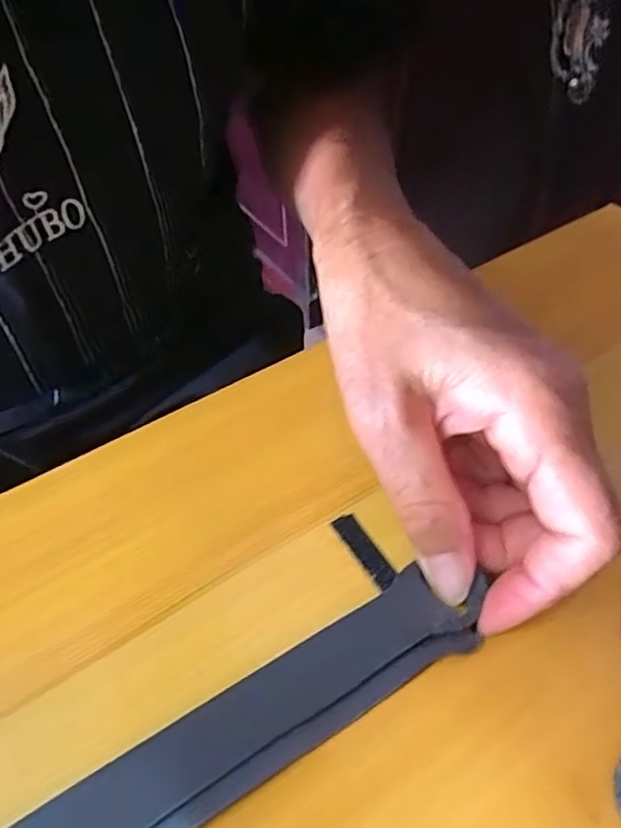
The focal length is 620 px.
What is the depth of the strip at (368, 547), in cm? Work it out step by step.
Opposite edges: (339, 517), (391, 584)
Real span ≈ 2.8 cm
Span in pixels = √((391 - 339)² + (584 - 517)²) = 85 px
Depth = focal length × real span / span in pixels = 620 × 2.8 / 85 = 20.4 cm
